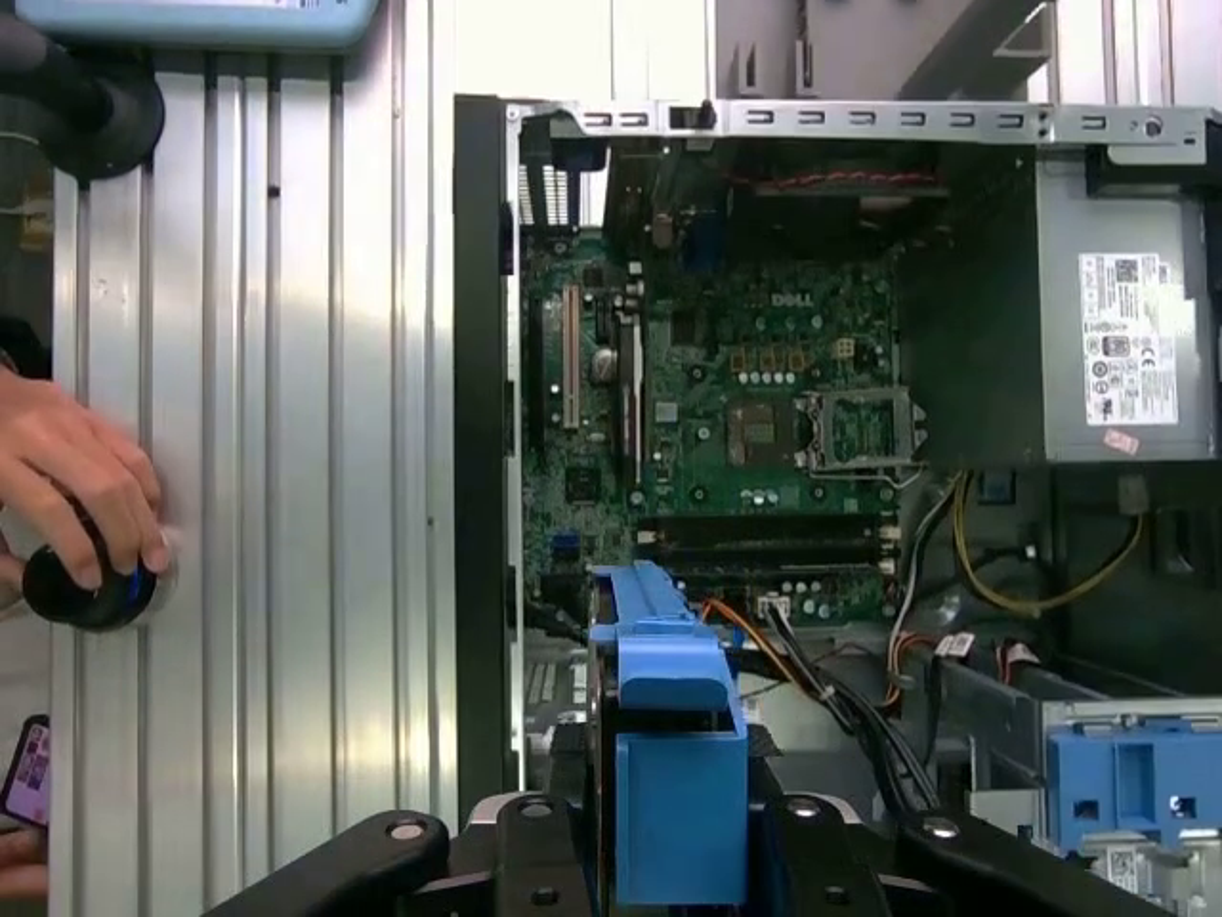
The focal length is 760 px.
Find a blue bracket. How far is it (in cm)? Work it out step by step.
Location: (680, 778)
Endpoints: (614, 741), (745, 727)
Size in the image = √((745 − 614)² + (741 − 727)²) = 132 px
Actual size ≈ 2.1 cm
Depth = focal length × actual size ÷ size in the image = 760 × 2.1 ÷ 132 = 12.1 cm
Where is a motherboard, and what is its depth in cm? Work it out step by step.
Location: (718, 415)
Endpoints: (697, 601), (723, 268)
Size in the image = √((723 − 697)² + (601 − 268)²) = 334 px
Actual size ≈ 20.7 cm
Depth = focal length × actual size ÷ size in the image = 760 × 20.7 ÷ 334 = 47.1 cm
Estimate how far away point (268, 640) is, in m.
0.47
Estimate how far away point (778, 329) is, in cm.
47.5
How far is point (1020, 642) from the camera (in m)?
0.42
